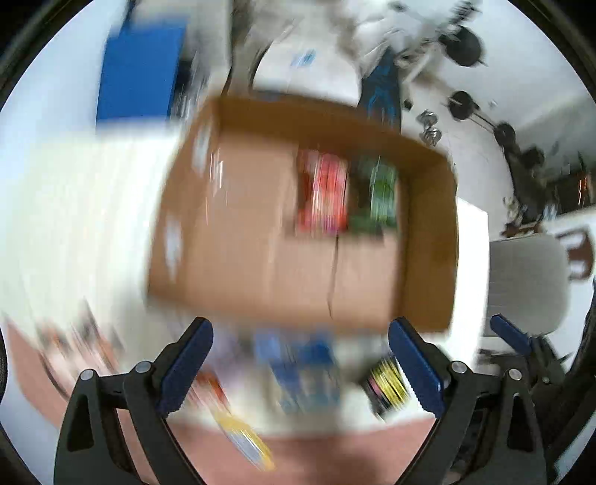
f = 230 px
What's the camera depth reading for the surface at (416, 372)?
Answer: 3.0 inches.
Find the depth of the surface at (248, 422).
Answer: 11.1 inches.
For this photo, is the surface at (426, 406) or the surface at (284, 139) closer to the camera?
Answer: The surface at (426, 406).
